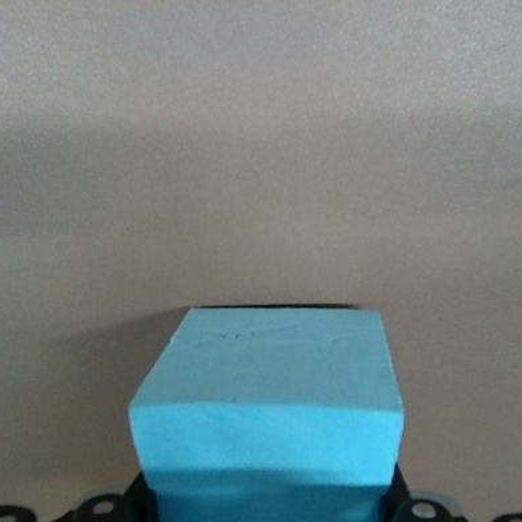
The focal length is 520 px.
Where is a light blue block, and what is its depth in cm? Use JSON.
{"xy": [268, 409], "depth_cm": 11.2}
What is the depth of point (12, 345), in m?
0.167
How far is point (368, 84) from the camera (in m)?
0.152
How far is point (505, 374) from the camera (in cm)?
18.9
